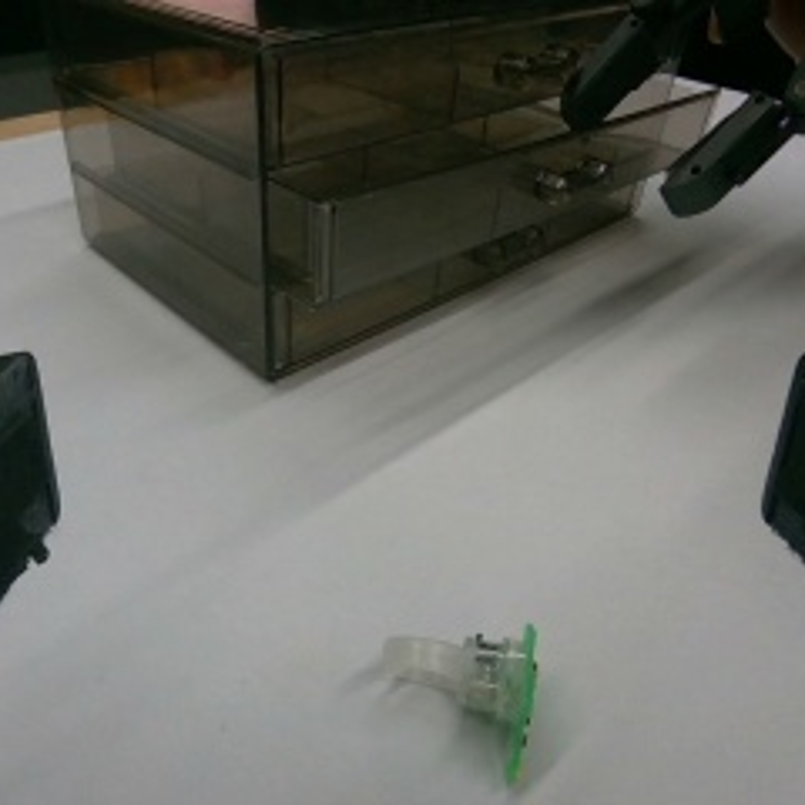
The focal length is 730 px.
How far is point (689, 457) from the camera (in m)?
0.23
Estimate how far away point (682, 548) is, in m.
0.20
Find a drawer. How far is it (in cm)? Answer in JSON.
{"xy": [380, 209], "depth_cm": 22.5}
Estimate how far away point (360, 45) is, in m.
0.20
